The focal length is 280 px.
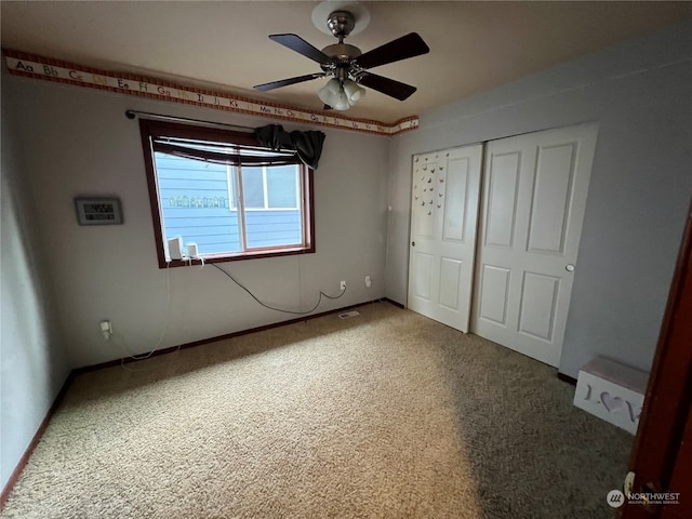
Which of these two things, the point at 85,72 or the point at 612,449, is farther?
the point at 85,72

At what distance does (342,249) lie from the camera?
3.48m

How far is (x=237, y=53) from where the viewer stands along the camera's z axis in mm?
1887

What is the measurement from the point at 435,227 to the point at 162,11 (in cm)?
274

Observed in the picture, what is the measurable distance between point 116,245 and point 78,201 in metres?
0.39

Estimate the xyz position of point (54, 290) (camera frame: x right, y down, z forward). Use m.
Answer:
(-2.21, 0.23, 2.15)

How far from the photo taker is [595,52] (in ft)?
6.12

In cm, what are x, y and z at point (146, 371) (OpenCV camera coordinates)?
(-165, 92, 234)

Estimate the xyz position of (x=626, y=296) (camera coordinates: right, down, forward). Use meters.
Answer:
(1.85, 0.25, 1.87)

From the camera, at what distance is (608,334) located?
6.45 ft

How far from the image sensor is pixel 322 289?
3.43 m

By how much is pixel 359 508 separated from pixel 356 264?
8.48ft

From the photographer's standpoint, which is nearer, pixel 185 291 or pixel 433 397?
pixel 433 397

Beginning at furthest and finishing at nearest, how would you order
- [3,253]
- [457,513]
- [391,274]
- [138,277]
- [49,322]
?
[391,274] → [138,277] → [49,322] → [3,253] → [457,513]

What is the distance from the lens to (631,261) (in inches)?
72.1

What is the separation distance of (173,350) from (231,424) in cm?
126

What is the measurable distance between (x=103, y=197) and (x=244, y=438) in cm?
208

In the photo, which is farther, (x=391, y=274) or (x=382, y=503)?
(x=391, y=274)

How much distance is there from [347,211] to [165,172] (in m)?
1.86

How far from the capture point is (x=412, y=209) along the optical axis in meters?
3.40

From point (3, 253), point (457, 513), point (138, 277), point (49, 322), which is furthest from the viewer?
point (138, 277)

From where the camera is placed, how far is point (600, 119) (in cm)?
190

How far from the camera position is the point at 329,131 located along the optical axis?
3.16m
